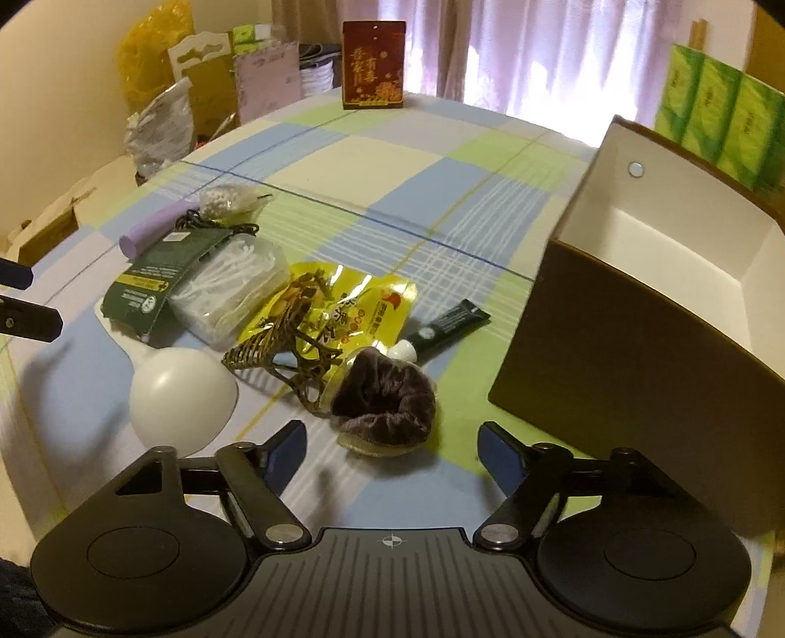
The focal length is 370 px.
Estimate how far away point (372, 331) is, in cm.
23.4
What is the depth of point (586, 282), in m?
0.124
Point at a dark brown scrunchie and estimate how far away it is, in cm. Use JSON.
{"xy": [385, 399], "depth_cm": 17.8}
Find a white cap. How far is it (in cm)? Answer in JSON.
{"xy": [407, 348], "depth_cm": 21.9}
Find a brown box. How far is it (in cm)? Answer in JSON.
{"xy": [650, 337], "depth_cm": 11.8}
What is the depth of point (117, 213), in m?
0.355
